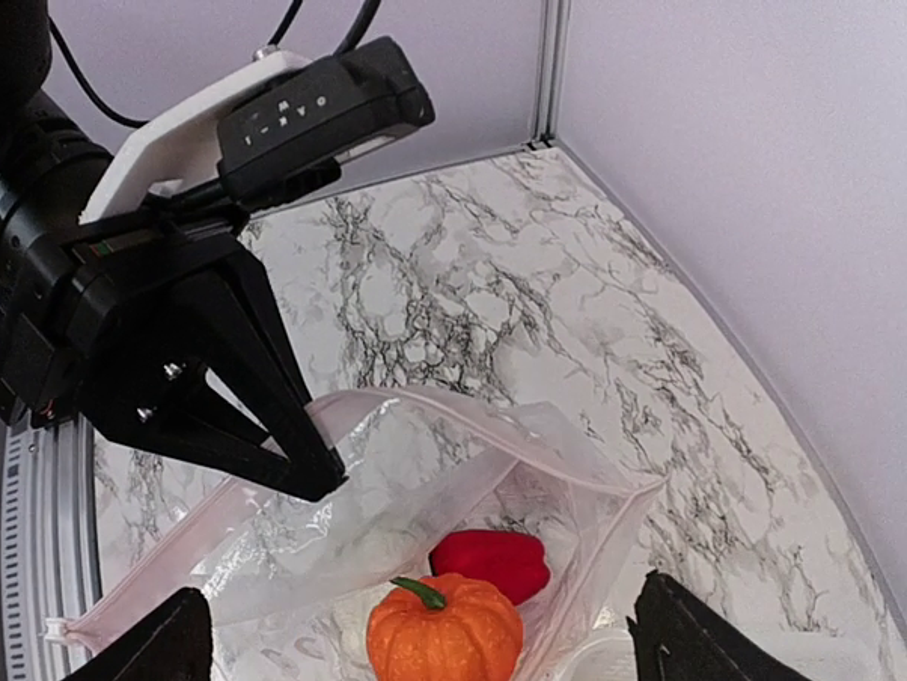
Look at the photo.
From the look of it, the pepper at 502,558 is 0.33 metres from the camera.
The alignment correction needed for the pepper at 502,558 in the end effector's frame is 0.06 metres to the right and 0.18 metres down.
